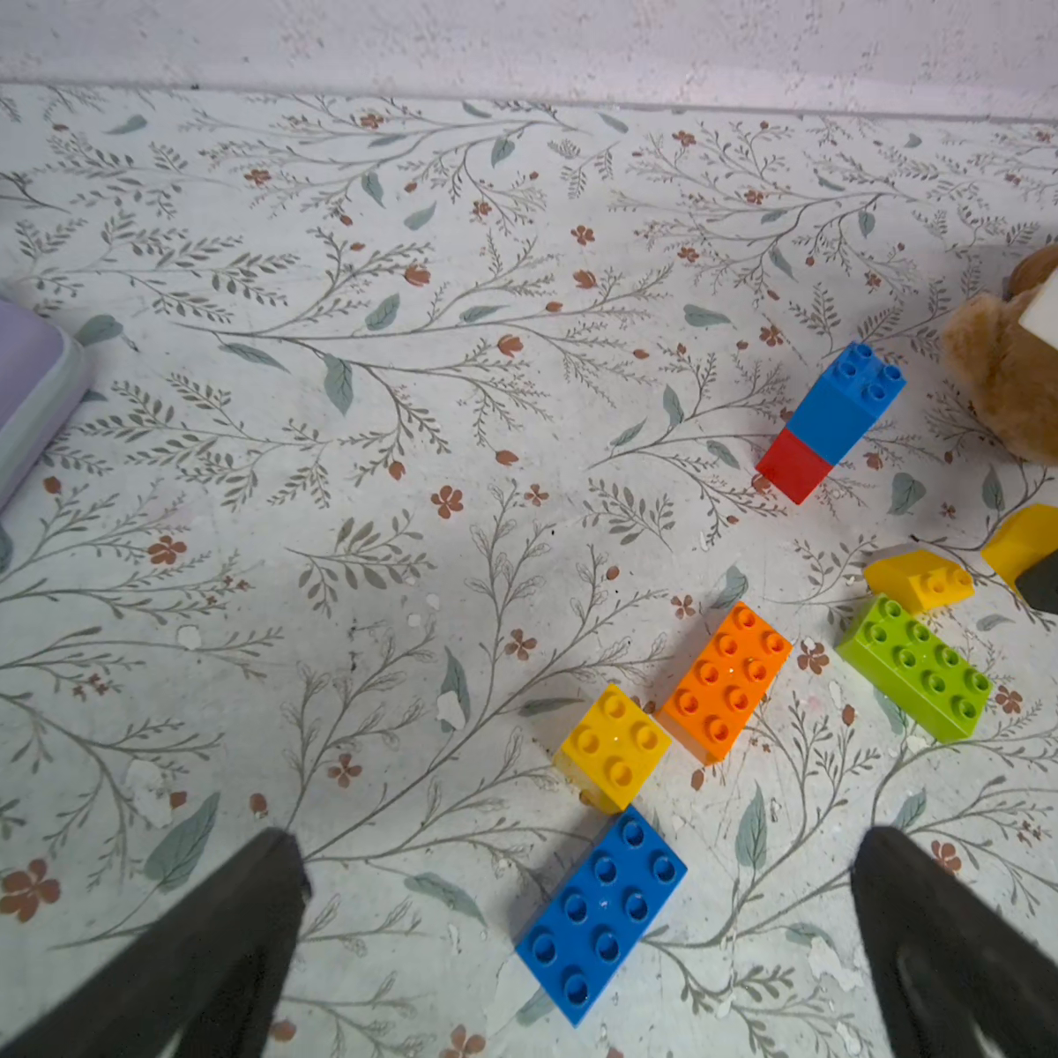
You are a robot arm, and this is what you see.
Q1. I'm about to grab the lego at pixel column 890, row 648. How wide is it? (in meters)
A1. 0.035 m

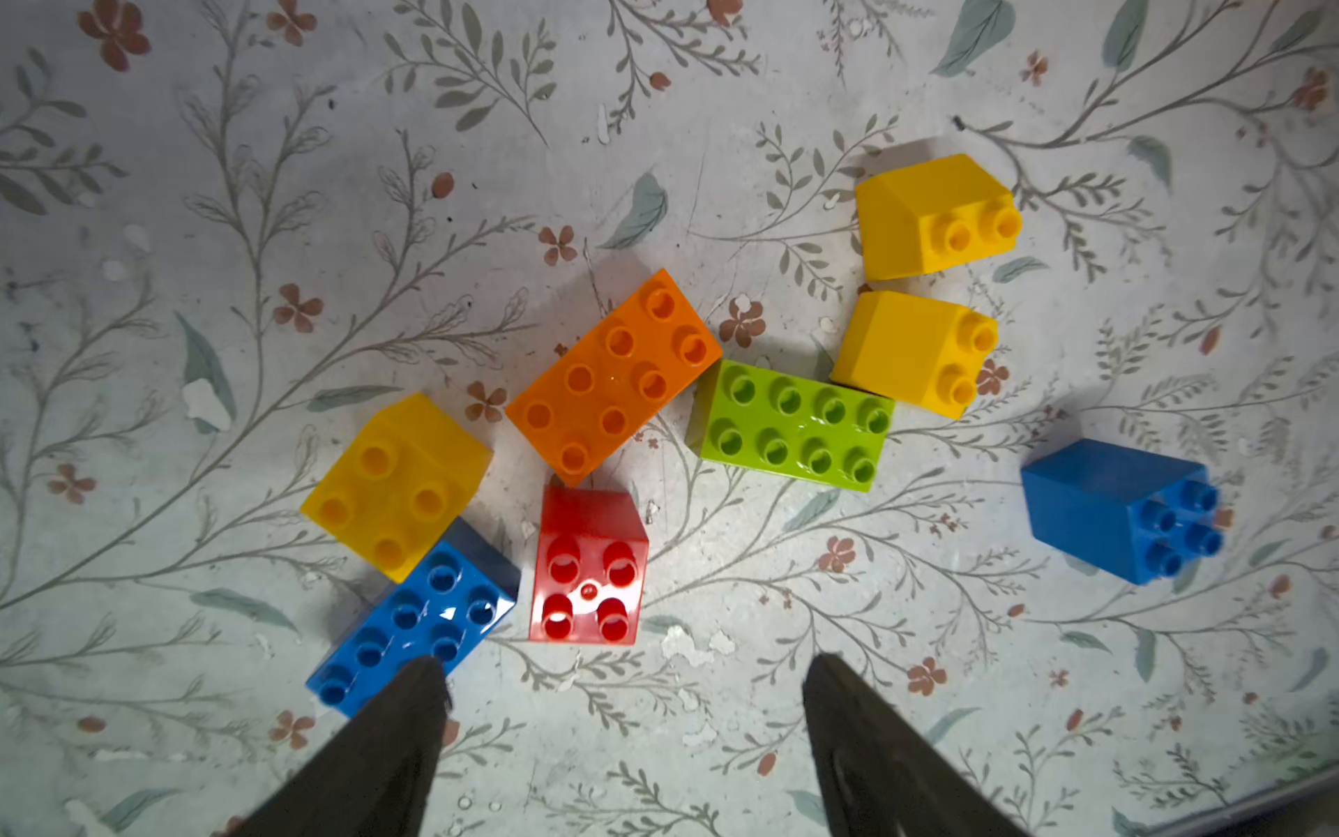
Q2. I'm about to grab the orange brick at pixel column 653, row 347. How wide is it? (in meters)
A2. 0.029 m

